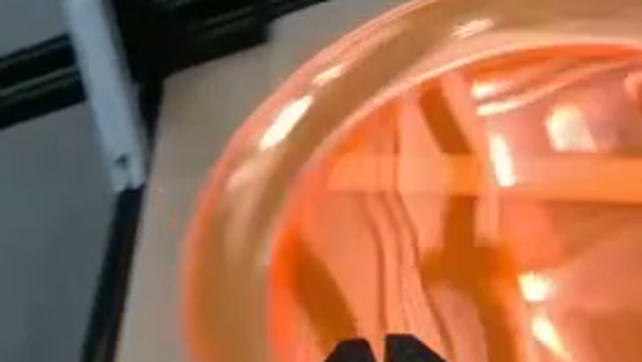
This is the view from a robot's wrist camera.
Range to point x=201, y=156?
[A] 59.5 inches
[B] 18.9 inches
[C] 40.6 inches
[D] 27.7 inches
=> [B] 18.9 inches
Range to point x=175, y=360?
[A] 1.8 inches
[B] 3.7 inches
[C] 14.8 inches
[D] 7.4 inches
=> [C] 14.8 inches
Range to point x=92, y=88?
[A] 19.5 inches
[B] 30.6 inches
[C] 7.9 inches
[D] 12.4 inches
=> [A] 19.5 inches
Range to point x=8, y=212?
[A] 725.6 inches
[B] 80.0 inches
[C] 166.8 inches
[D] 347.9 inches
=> [B] 80.0 inches
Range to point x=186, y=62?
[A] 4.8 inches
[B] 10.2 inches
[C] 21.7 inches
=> [C] 21.7 inches
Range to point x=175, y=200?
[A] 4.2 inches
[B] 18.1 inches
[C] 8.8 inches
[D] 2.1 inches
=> [B] 18.1 inches
